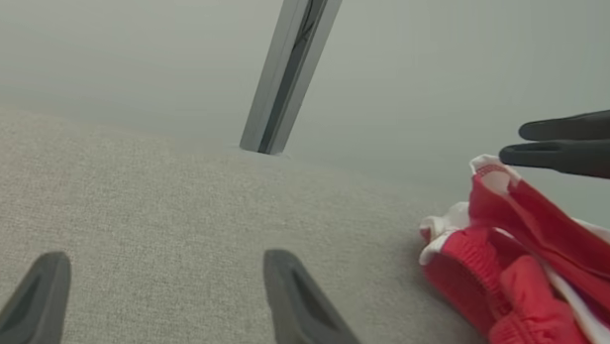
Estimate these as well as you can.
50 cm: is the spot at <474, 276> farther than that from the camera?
No
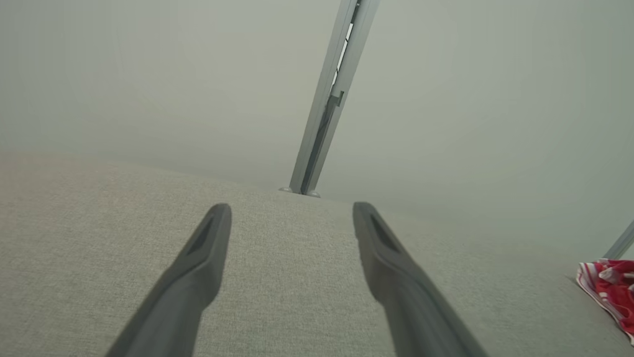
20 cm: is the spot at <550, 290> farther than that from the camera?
Yes
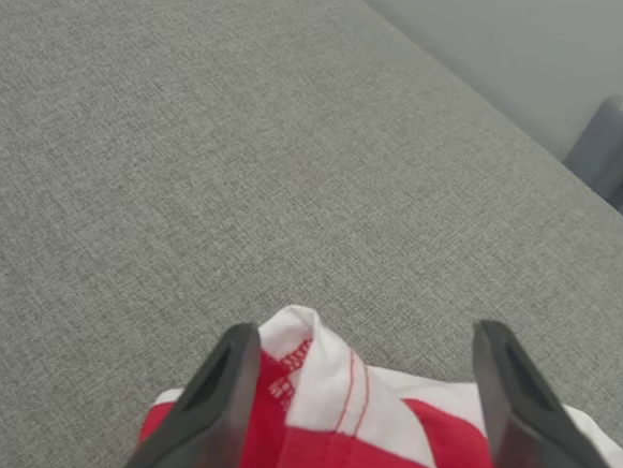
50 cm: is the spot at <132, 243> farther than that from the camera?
No
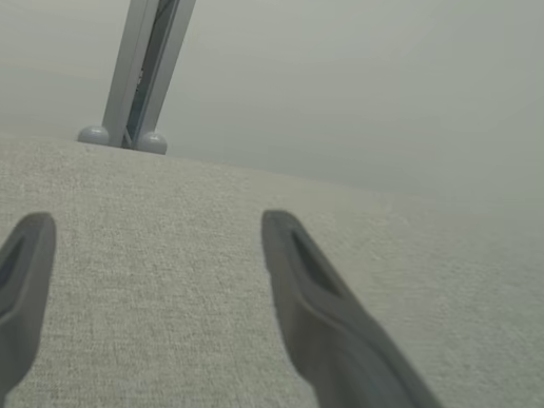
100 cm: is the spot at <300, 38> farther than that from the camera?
No
